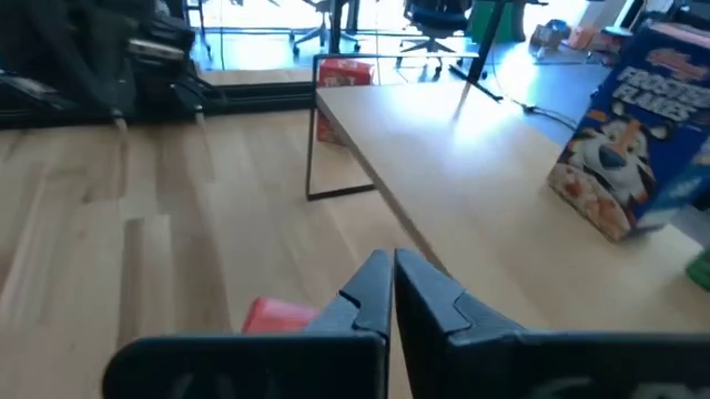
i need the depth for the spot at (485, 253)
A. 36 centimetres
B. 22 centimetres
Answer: B. 22 centimetres
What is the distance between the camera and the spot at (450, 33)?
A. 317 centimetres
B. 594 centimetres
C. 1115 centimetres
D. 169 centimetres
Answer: A. 317 centimetres
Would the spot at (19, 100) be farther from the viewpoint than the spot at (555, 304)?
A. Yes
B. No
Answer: A. Yes
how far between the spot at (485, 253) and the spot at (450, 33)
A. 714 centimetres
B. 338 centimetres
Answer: B. 338 centimetres
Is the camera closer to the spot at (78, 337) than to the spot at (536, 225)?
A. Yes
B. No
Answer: B. No
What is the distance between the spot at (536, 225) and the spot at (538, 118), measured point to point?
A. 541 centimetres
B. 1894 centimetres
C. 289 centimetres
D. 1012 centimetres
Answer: C. 289 centimetres
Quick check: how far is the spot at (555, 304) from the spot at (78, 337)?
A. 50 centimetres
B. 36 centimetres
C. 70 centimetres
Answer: B. 36 centimetres
